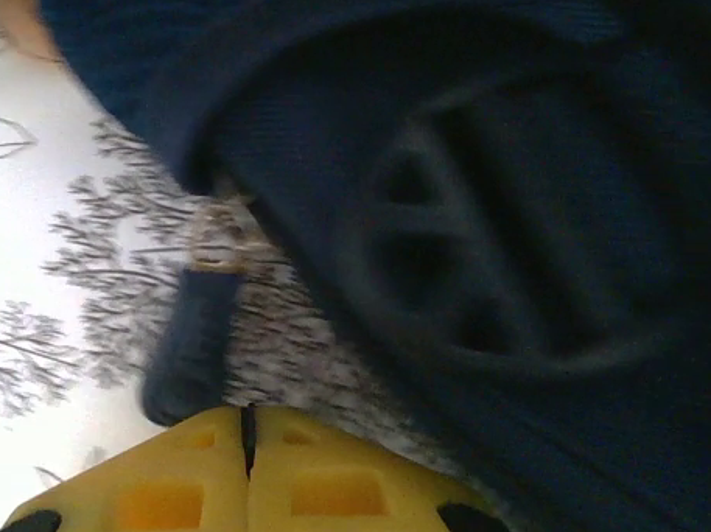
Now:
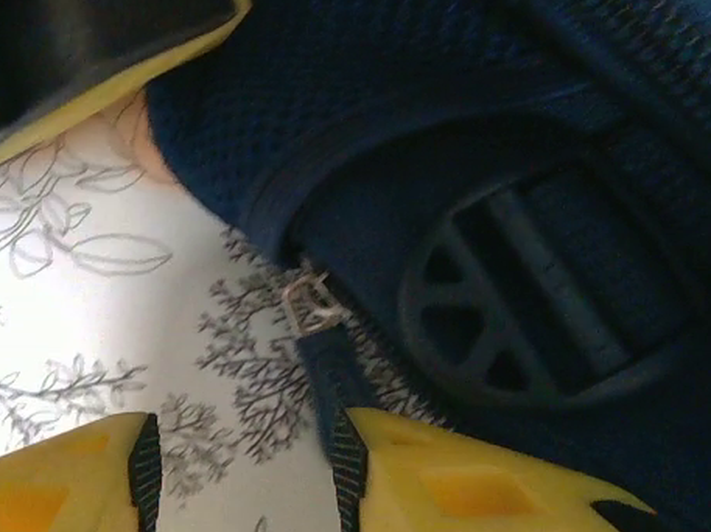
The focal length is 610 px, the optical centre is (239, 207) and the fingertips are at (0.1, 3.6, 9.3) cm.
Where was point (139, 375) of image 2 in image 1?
out of view
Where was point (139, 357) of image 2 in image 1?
out of view
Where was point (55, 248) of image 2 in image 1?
out of view
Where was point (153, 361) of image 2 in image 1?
out of view
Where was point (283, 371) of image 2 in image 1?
[144, 286]
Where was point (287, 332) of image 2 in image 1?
[153, 243]
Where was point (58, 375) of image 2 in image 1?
out of view
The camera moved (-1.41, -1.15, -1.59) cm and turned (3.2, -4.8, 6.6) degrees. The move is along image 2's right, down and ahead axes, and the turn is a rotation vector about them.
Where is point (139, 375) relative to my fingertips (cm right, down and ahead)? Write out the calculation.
Same point in image 1: out of view, so can't triangulate
Depth ~ 12.0 cm
Right of the camera = (x - centre x) * depth / focal length = (139 - 239) * 12.0 / 610 = -2.0 cm
Down from the camera = (y - centre y) * depth / focal length = (375 - 207) * 12.0 / 610 = 3.3 cm
Offset = (right, down, depth) - fingertips = (-2.0, 3.3, 12.0) - (0.1, 3.6, 9.3) = (-2.1, -0.3, 2.7) cm
Between the fingers? no
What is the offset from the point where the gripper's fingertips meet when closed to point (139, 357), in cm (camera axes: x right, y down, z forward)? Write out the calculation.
Same point in image 1: out of view, so can't triangulate
Depth ~ 12.1 cm
Right of the camera = (x - centre x) * depth / focal length = (139 - 239) * 12.1 / 610 = -2.0 cm
Down from the camera = (y - centre y) * depth / focal length = (357 - 207) * 12.1 / 610 = 3.0 cm
Offset = (right, down, depth) - fingertips = (-2.0, 3.0, 12.1) - (0.1, 3.6, 9.3) = (-2.1, -0.6, 2.8) cm
Between the fingers? no
